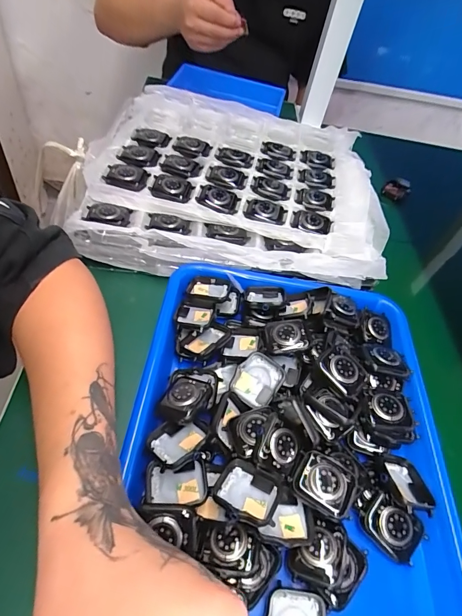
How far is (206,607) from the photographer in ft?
0.457

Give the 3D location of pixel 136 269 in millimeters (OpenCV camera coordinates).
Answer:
(-103, -42, 405)

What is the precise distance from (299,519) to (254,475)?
0.044 metres

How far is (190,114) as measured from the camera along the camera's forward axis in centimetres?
55.5

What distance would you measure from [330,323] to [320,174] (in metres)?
0.235

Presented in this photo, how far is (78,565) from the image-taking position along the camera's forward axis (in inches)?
5.84

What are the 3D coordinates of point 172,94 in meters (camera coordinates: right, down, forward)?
(-0.090, -0.329, 0.570)

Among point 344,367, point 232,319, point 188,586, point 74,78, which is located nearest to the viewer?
point 188,586

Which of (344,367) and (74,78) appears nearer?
(344,367)

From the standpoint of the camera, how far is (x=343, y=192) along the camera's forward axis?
1.542ft

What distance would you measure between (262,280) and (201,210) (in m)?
0.106

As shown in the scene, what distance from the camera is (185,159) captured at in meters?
0.466

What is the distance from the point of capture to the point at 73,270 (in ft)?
0.983

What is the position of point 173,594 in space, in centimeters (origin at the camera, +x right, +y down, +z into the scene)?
(-2.2, 10.9, 14.1)

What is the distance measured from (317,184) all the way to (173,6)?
0.496 m

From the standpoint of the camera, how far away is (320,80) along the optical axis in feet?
2.121

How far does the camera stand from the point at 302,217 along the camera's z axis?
0.426 meters

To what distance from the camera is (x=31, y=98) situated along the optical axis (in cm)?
123.2

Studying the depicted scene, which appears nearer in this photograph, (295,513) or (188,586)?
(188,586)

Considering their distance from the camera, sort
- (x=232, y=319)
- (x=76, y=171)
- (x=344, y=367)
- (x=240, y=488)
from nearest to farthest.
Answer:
(x=240, y=488) → (x=344, y=367) → (x=232, y=319) → (x=76, y=171)

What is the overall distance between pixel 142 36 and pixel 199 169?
0.573 metres

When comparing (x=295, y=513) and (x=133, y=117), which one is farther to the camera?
(x=133, y=117)

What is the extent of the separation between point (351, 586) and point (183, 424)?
0.516ft
